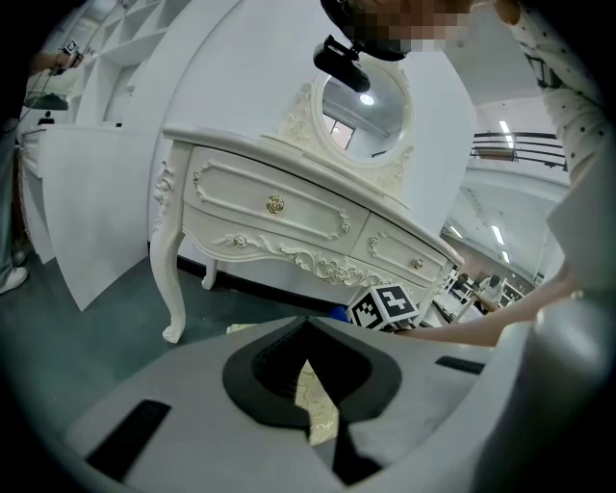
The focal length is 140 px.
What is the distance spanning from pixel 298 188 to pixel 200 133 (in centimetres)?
21.3

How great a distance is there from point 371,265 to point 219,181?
1.288 ft

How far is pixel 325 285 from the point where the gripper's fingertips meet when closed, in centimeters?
83.8

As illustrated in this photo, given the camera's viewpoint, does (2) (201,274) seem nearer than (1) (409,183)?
No

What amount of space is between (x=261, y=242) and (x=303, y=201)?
0.119 meters

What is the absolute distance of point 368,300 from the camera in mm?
211

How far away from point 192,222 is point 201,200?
68mm

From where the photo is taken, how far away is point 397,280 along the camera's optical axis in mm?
386

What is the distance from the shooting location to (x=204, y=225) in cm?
26.1

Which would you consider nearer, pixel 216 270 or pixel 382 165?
pixel 382 165

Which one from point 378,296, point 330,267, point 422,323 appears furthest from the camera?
point 422,323

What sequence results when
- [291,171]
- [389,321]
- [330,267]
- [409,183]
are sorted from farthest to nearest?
[409,183] → [330,267] → [291,171] → [389,321]

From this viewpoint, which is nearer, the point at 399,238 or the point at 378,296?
the point at 378,296

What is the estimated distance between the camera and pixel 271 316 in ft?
2.666

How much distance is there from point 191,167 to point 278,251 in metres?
0.253

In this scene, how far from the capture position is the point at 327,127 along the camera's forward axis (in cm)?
53.2

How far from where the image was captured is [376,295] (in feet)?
0.663

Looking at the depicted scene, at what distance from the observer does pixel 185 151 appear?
0.209 meters

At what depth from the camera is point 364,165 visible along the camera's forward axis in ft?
2.001

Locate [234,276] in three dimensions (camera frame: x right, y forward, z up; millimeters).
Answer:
(-441, 822, -182)

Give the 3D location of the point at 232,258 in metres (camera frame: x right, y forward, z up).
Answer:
(-0.163, 0.297, -0.025)

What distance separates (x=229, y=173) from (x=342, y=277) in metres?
0.333

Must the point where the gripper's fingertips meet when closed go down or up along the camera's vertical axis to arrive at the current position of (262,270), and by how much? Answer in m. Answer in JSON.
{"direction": "down", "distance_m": 0.083}

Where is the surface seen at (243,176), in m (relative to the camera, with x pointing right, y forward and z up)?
(-0.110, 0.227, 0.123)

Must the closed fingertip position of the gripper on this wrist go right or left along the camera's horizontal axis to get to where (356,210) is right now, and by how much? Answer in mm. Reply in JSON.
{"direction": "right", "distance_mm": 100}

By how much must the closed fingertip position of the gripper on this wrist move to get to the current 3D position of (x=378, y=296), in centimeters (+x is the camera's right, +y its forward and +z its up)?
(10.0, 9.0, -2.1)

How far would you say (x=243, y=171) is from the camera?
22.3 cm
